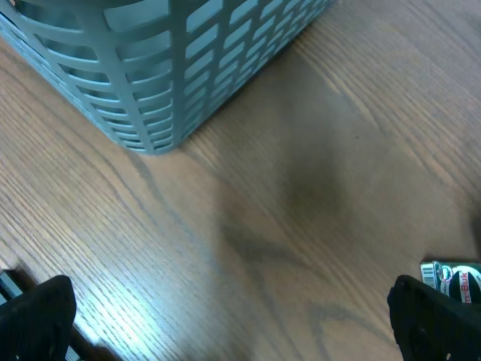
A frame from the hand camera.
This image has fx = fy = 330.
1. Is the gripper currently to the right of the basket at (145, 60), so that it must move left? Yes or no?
Yes.
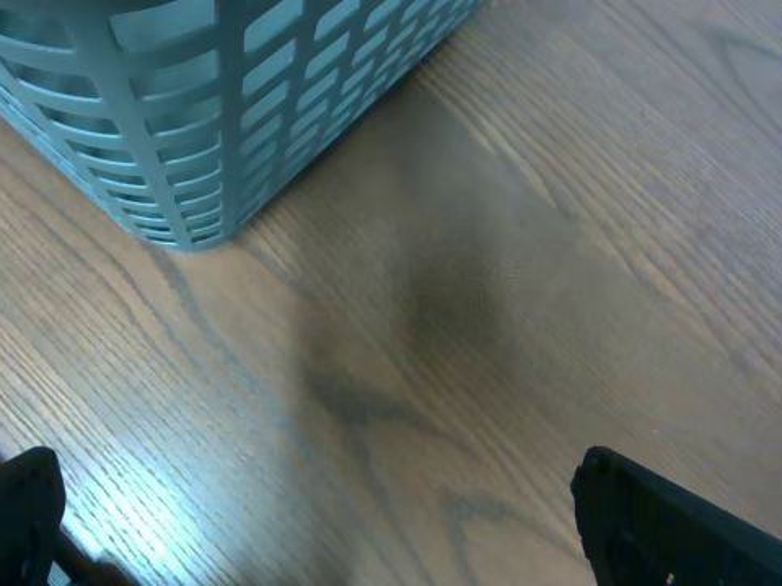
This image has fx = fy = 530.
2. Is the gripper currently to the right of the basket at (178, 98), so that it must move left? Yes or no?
Yes.
